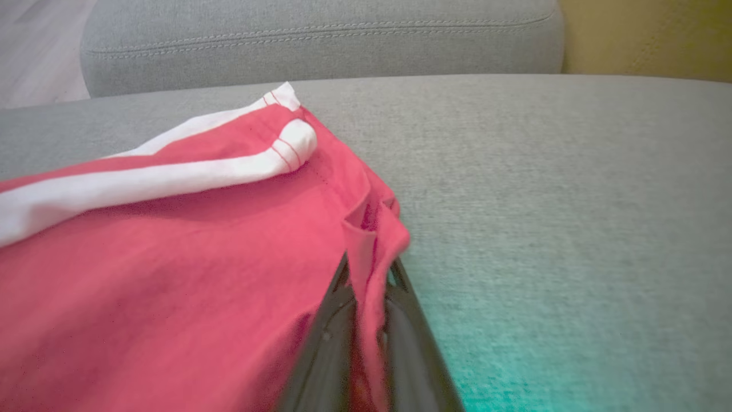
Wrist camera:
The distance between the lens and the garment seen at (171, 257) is 3.8 in.
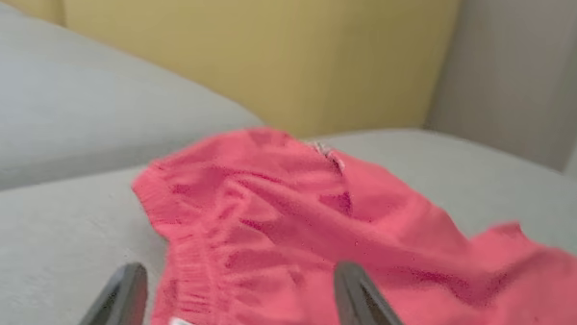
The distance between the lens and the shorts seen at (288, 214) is 10.2 in.
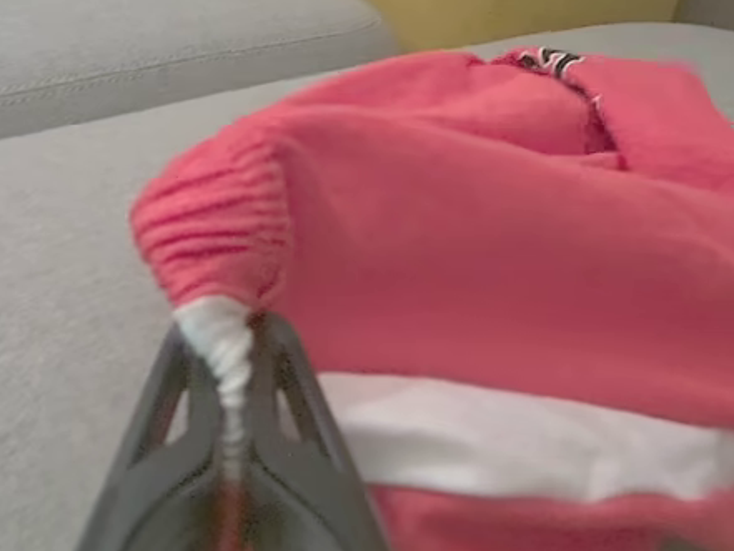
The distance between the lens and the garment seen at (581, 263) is 6.3 in.
